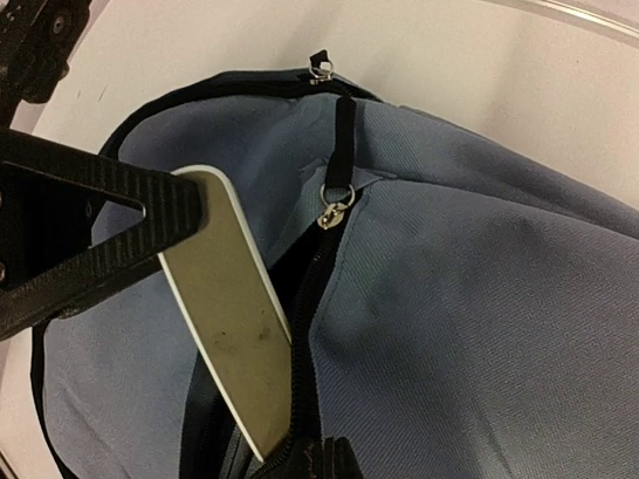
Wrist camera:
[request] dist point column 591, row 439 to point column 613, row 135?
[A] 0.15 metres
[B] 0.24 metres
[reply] B
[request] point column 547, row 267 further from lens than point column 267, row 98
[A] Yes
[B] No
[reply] B
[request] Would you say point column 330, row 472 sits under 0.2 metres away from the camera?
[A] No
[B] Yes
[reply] B
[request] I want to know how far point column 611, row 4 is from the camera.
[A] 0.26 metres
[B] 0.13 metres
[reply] A
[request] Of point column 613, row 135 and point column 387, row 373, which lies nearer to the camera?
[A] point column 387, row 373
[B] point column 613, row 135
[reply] A
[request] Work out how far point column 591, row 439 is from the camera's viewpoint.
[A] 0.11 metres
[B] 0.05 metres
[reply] A
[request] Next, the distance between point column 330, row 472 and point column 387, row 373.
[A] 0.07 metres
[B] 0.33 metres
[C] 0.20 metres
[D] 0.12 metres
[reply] A
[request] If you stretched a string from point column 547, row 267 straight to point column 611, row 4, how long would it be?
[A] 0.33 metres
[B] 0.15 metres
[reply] A
